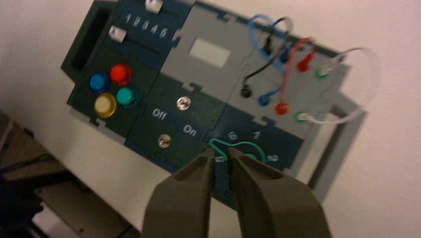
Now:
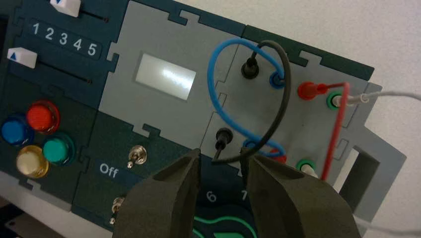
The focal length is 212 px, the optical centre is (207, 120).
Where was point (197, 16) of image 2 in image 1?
[236, 17]
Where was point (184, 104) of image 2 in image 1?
[220, 71]
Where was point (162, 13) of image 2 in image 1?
[214, 13]
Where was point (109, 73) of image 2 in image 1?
[172, 48]
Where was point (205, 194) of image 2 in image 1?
[227, 134]
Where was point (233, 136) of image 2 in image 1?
[252, 93]
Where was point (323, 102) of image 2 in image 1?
[313, 74]
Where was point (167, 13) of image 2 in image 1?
[216, 14]
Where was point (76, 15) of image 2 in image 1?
[158, 11]
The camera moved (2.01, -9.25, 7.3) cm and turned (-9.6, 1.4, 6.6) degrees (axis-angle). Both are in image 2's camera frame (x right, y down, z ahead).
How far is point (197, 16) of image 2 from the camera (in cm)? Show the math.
Same point in image 1: (236, 17)
Lens distortion: small
Without the rotation = (236, 17) rotated by (9.6, -1.4, -6.6) degrees = (218, -34)
Shift in y = -34 - 16 = -50 px
Pixels from centre = -34 - 120 = -154 px
Depth = (focal length × move down - pixels from centre × move ahead) / shift = (212 × (-9.25) - (-154) × 7.3) / (-50) = (-1961 - (-1124.2)) / (-50) = -836.8 / (-50) = 16.7 cm
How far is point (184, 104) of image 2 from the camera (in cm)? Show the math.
Same point in image 1: (220, 71)
Lens distortion: small
Without the rotation = (220, 71) rotated by (9.6, -1.4, -6.6) degrees = (207, 31)
Shift in y = 31 - 104 = -73 px
Pixels from centre = 31 - 120 = -89 px
Depth = (focal length × move down - pixels from centre × move ahead) / shift = (212 × (-9.25) - (-89) × 7.3) / (-73) = (-1961 - (-649.7)) / (-73) = -1311.3 / (-73) = 18.0 cm
